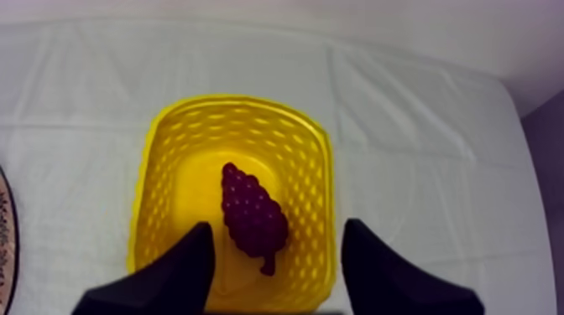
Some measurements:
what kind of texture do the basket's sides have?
the sides have a repeating pattern of small oval dimples or holes.
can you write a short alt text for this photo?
a gripper hovers over a yellow basket holding a bunch of purple grapes on a white-covered table.
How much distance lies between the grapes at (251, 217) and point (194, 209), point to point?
2.9 in
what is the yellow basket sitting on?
a white tablecloth
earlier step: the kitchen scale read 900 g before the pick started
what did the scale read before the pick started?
900 g
